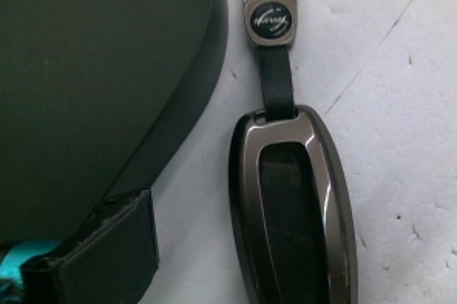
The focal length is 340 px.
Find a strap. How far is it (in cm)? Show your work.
Pixel: (272, 54)
Edges: (262, 84), (291, 81)
Size in the image = sqrt((291 - 262)^2 + (84 - 81)^2) = 29 px
True size ≈ 1.1 cm
Distance from the camera = focal length * true size / size in the image = 340 * 1.1 / 29 = 12.9 cm
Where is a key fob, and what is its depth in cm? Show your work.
Pixel: (291, 204)
Edges: (237, 243), (353, 225)
Size in the image = sqrt((353 - 237)^2 + (243 - 225)^2) = 117 px
True size ≈ 4.1 cm
Distance from the camera = focal length * true size / size in the image = 340 * 4.1 / 117 = 11.9 cm
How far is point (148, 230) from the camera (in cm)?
9.0
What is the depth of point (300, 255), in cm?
11.4
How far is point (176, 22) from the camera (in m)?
0.132
